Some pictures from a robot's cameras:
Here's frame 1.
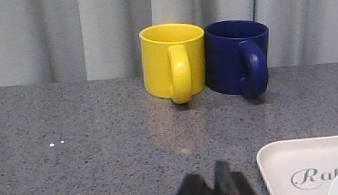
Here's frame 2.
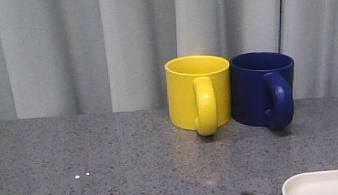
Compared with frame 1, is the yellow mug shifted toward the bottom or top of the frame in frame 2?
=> bottom
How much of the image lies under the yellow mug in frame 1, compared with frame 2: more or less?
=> more
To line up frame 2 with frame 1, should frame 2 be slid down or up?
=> up
